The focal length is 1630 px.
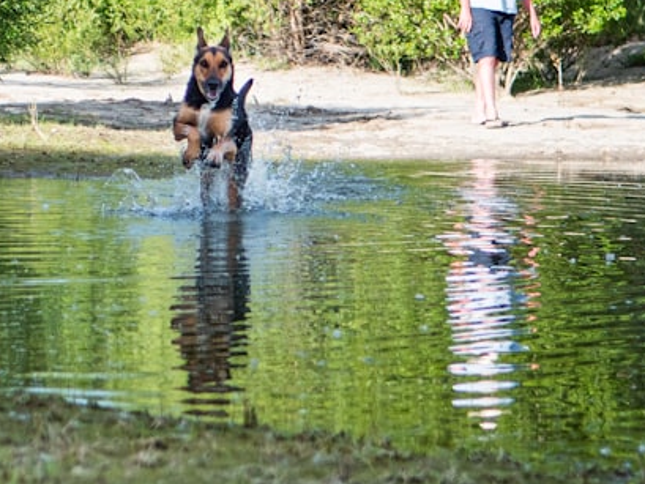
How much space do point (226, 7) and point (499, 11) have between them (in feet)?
56.2

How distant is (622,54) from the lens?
3543 centimetres

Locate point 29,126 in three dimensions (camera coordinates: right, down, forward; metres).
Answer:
(-3.69, -1.45, 20.41)

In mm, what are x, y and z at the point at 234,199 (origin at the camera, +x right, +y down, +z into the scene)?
(-725, -350, 13338)

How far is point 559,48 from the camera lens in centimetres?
3028

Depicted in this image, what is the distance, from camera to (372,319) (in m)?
8.47

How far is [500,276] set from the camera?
9938 mm

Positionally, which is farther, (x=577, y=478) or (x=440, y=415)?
(x=440, y=415)

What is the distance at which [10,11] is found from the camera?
68.9 ft

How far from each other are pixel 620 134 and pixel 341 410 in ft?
49.8

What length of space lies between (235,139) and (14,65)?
28367 millimetres

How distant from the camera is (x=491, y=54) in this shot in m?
19.6

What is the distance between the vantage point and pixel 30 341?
7.70 metres

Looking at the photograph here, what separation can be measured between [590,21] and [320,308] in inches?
804

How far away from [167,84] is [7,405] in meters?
30.7

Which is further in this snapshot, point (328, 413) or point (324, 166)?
point (324, 166)

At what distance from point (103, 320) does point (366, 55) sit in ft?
91.5

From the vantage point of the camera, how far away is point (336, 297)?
916cm

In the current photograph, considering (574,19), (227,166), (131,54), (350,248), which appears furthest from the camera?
(131,54)

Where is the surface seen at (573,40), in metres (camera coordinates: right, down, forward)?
(4.69, -3.78, 30.37)

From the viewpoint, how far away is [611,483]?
5348 millimetres

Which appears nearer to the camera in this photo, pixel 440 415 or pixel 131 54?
pixel 440 415

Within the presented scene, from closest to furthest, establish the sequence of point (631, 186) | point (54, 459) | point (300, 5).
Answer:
point (54, 459), point (631, 186), point (300, 5)
